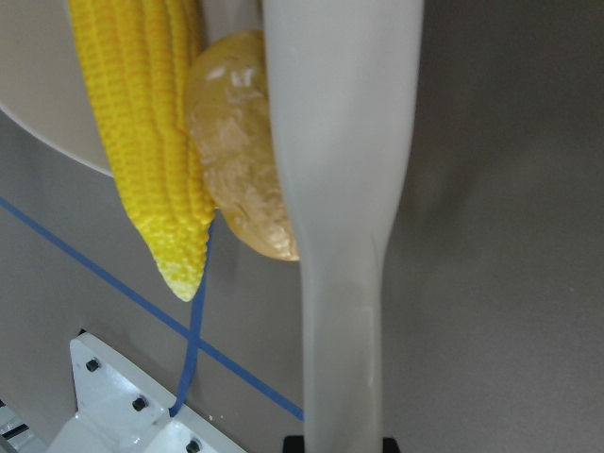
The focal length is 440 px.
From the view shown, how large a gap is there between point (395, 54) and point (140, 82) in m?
0.11

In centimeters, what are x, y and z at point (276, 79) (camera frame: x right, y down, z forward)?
(-0.7, -3.8, 11.5)

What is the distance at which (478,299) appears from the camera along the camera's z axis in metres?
0.19

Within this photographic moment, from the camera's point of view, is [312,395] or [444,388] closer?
[312,395]

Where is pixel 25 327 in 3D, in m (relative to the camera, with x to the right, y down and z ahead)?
(-0.313, 0.116, 0.492)

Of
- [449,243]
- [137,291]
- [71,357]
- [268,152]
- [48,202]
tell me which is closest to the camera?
[268,152]

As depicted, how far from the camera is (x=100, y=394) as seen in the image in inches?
16.09

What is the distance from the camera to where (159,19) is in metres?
0.17

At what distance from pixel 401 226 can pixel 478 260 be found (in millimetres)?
35

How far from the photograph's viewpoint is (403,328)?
0.718 feet

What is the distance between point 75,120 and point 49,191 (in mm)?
163

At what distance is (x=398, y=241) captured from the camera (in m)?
0.20

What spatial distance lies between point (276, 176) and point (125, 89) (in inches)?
3.07

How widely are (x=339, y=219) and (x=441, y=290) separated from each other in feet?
0.36

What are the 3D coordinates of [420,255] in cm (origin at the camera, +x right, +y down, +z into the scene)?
(5.3, 1.4, 19.8)

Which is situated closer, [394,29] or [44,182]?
[394,29]

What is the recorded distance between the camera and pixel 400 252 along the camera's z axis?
203 mm

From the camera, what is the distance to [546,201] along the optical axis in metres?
0.16

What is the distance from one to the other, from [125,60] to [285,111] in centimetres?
9.8

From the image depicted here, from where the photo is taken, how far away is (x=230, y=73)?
0.15 meters

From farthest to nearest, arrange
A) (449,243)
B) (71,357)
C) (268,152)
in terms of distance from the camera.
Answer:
1. (71,357)
2. (449,243)
3. (268,152)

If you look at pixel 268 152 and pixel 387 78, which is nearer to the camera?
pixel 387 78

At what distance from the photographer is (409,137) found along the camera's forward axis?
11.7cm
